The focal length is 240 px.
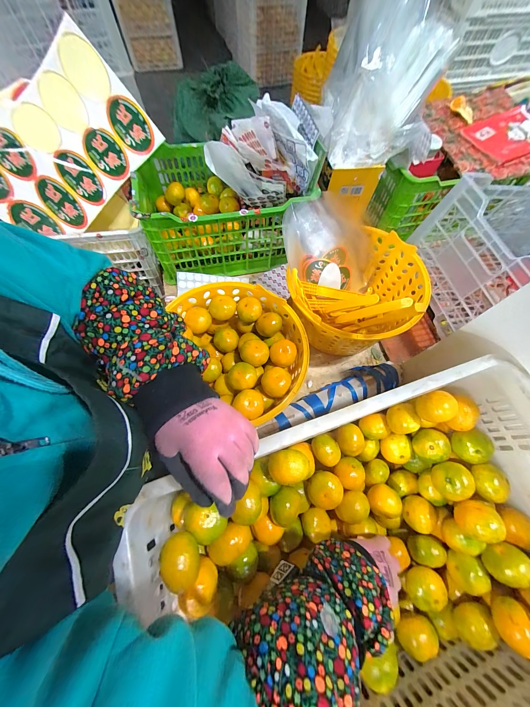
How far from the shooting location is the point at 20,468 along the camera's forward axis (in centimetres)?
15.4

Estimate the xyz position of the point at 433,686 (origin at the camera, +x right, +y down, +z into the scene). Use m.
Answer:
(0.259, 0.512, 0.374)

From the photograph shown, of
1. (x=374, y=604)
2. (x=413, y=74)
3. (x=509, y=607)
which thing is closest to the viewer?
(x=374, y=604)

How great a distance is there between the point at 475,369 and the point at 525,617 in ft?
1.213

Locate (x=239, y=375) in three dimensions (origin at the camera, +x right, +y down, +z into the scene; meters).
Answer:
(-0.054, 0.046, 0.515)

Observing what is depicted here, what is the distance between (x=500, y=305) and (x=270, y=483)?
0.485m

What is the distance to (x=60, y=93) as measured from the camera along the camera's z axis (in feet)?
2.061

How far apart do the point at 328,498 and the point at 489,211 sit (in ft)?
2.882

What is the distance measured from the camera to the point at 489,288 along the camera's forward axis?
0.553 m

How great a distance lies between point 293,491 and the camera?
44.0 centimetres

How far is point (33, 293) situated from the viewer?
22.6 cm

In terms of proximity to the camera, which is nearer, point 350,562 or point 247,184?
point 350,562

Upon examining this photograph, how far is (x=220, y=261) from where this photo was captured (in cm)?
78.9

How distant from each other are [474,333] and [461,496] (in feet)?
0.965

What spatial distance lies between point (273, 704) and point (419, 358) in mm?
616

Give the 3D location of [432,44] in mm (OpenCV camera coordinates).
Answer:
(336, -619, 487)

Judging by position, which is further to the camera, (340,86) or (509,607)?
(340,86)

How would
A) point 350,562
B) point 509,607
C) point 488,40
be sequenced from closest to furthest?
1. point 350,562
2. point 509,607
3. point 488,40

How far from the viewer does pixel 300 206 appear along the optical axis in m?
0.617

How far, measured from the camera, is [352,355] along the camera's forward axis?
0.735 m

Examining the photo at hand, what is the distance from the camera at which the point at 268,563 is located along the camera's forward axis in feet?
1.429

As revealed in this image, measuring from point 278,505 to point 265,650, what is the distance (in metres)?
0.195

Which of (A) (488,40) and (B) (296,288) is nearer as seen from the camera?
(B) (296,288)
